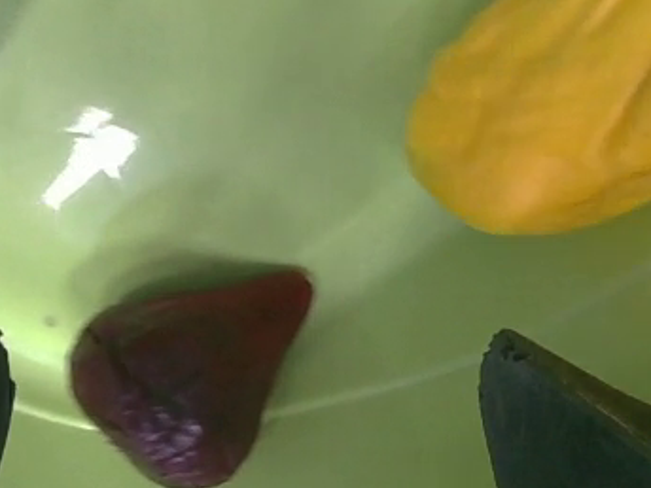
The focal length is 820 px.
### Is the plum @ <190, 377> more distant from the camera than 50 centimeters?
No

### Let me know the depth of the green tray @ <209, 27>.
16.6 centimeters

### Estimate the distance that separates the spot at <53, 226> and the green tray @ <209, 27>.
6.8 centimeters

